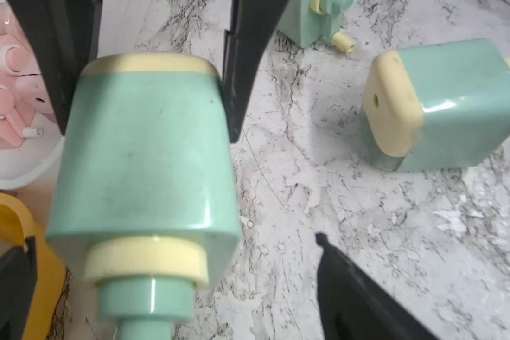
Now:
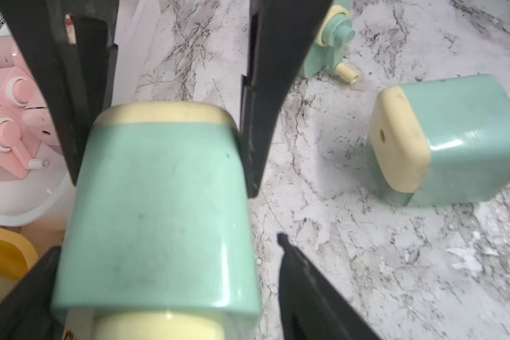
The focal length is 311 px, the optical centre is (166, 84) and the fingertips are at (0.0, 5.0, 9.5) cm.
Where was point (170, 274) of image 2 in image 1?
[158, 203]
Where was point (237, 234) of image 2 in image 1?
[219, 168]
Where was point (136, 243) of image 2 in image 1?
[126, 177]
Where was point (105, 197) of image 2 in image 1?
[95, 138]
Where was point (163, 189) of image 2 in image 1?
[152, 130]
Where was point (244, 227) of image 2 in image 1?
[225, 164]
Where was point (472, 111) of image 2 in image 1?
[466, 74]
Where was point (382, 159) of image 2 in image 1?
[374, 124]
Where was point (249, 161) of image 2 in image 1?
[231, 107]
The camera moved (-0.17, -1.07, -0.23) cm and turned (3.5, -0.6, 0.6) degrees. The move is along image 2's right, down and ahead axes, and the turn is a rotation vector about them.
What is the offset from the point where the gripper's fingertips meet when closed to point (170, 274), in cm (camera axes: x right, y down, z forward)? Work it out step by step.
In image 1: (158, 203)
Lens distortion: small, but non-square pixels can throw off triangulation
Depth ~ 7.3 cm
Right of the camera ~ 0.1 cm
Down from the camera ~ 4.2 cm
From the fingertips = (right, down, depth) - fingertips = (0.1, 4.2, 7.3) - (0.0, 5.0, 9.5) = (0.1, -0.8, -2.2) cm
Between the fingers? maybe
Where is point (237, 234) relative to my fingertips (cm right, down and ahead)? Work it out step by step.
In image 1: (219, 168)
Lens distortion: small, but non-square pixels can throw off triangulation
Depth ~ 8.0 cm
Right of the camera ~ 1.8 cm
Down from the camera ~ 3.6 cm
From the fingertips = (right, down, depth) - fingertips = (1.8, 3.6, 8.0) - (0.0, 5.0, 9.5) = (1.8, -1.4, -1.5) cm
Between the fingers? no
